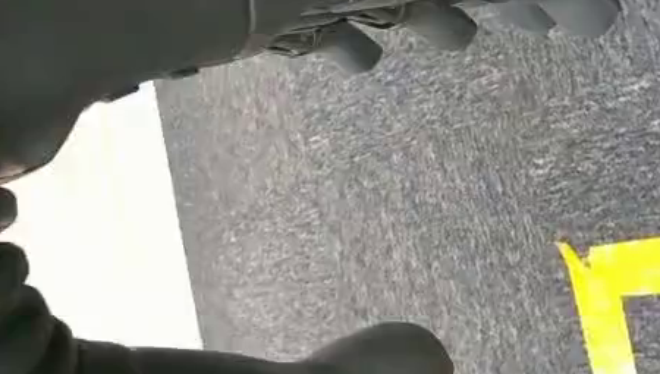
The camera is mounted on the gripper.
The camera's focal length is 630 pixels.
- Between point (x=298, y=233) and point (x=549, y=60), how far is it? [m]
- approx 0.620 meters
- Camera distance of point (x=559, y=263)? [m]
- About 0.705 meters.
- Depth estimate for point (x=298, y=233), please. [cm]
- Roughly 117.3 centimeters.
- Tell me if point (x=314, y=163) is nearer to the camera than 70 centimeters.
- No
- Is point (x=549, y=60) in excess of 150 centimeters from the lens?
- No
